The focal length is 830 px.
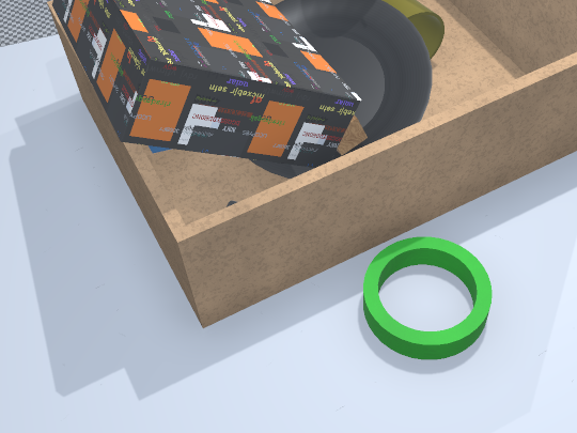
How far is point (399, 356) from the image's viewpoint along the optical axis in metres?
0.64

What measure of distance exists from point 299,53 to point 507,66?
272 millimetres

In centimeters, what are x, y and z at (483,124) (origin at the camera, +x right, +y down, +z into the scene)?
(15.1, -7.1, 64.3)

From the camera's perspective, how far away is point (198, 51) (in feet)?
1.82

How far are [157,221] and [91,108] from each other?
0.626 ft

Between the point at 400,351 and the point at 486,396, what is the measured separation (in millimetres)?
71

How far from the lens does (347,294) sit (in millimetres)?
673

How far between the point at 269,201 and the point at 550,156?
29.0 centimetres

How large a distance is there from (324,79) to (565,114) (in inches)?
8.70

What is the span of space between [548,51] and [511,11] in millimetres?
58

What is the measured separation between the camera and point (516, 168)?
718mm

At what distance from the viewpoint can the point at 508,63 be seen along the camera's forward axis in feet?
2.68

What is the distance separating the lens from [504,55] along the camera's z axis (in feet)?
2.70

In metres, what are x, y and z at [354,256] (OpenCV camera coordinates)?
(0.055, 0.033, 0.693)

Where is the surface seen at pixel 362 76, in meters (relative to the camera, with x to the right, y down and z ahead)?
(0.067, -0.127, 0.752)

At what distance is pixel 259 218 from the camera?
23.27 inches

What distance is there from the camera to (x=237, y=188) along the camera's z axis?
2.436 feet

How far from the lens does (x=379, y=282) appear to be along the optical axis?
66.2 centimetres
